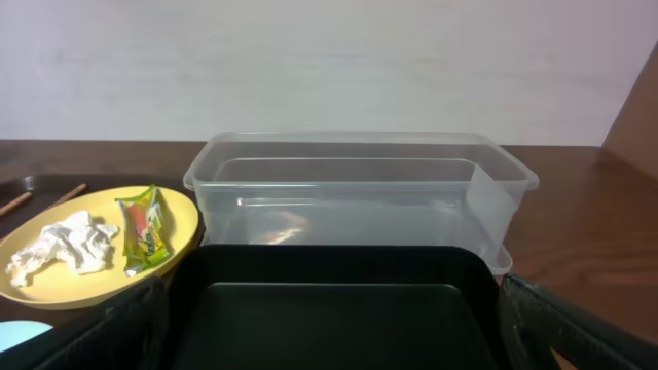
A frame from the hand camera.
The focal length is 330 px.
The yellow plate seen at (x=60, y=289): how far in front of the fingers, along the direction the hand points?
16.1 cm

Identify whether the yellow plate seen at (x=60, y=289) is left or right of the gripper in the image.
left

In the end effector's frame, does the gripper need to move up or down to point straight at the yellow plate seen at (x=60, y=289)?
down

